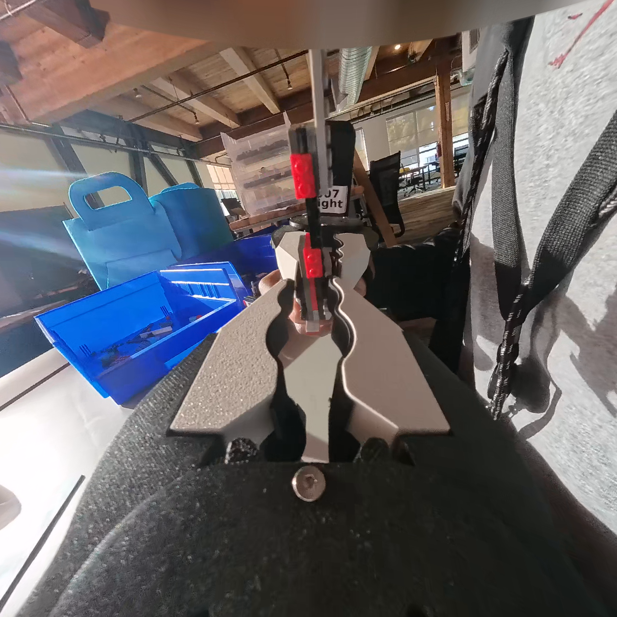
What distance separates the counter at (40, 434) from the camera? Round it. 31 centimetres.
Say the depth of the lego model at (310, 267). Round it. 13 centimetres.
Using depth, how far is the counter at (40, 434) from the lego model at (310, 267)? Round it. 40 centimetres.
Estimate the real-world distance between pixel (40, 145) and pixel (293, 239). Round it. 586 centimetres.
How far does the camera sit from pixel (61, 64)? Round it. 313 centimetres.
